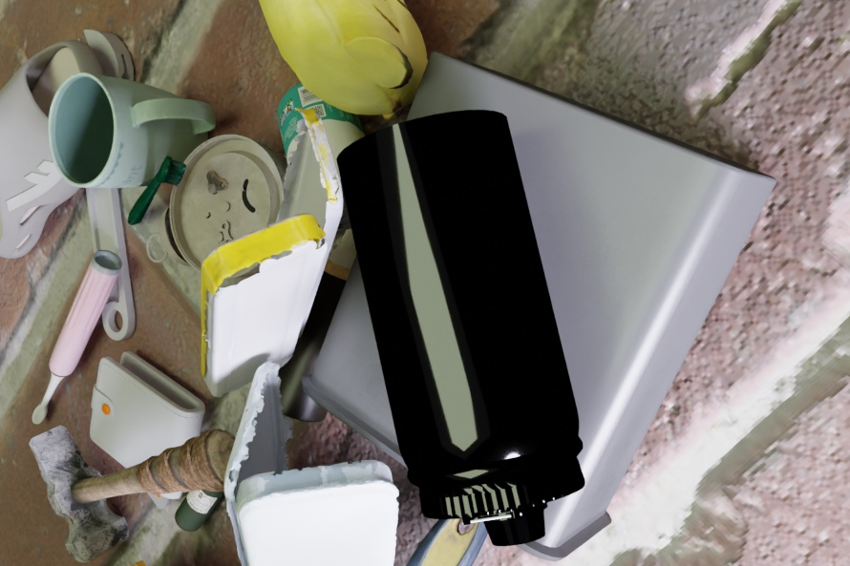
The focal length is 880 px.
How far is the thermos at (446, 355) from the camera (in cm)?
42.0
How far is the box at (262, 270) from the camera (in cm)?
50.5
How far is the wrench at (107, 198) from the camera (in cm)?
77.7
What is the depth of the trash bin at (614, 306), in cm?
50.2
